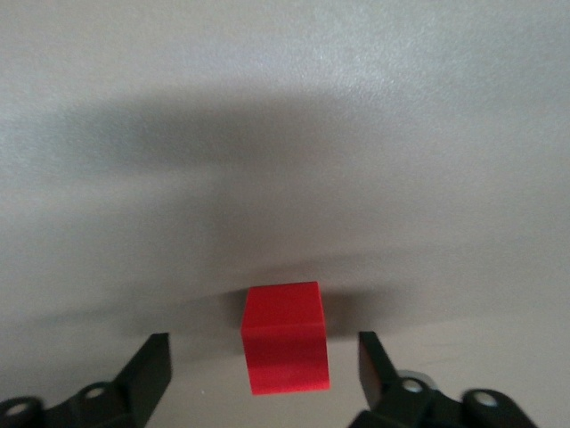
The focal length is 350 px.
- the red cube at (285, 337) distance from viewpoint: 14.5 centimetres
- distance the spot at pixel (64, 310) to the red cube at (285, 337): 11.9 centimetres
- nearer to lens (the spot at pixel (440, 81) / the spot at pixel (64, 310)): The spot at pixel (440, 81)
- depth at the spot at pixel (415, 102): 14.6 centimetres
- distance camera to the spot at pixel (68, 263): 16.9 centimetres
